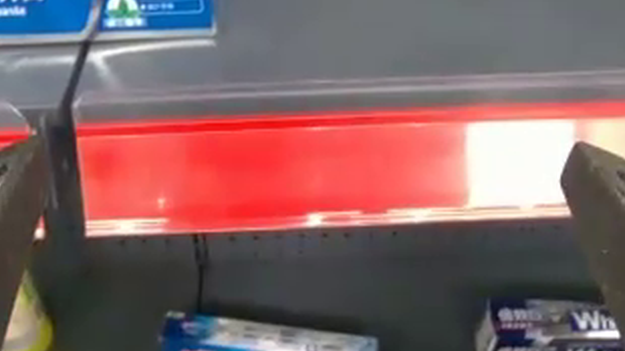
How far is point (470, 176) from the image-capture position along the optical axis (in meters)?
0.241

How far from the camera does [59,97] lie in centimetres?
23.2

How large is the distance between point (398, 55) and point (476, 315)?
0.485 m

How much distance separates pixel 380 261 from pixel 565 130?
19.50 inches

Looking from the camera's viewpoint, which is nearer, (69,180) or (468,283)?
(69,180)

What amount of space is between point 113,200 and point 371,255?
0.517 meters

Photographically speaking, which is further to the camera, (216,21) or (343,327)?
(343,327)

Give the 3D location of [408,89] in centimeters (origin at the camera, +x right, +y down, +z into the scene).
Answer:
(3.3, -3.0, 23.7)

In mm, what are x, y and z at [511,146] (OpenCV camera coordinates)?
(69, -10, 238)

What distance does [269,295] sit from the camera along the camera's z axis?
0.689 metres

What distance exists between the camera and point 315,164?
235 millimetres

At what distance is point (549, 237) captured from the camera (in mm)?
742

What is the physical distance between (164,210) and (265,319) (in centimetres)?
45.3

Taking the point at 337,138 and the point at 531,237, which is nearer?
the point at 337,138

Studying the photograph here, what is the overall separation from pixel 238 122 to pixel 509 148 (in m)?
0.095

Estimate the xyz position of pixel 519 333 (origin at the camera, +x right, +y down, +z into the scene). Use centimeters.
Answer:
(18.6, 14.4, 61.2)

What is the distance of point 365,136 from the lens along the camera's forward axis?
0.763 ft

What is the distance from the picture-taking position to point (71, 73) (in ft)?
0.798

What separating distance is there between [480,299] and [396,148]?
50.1 cm

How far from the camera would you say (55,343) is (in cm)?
63.0

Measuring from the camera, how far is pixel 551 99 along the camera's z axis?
239 millimetres
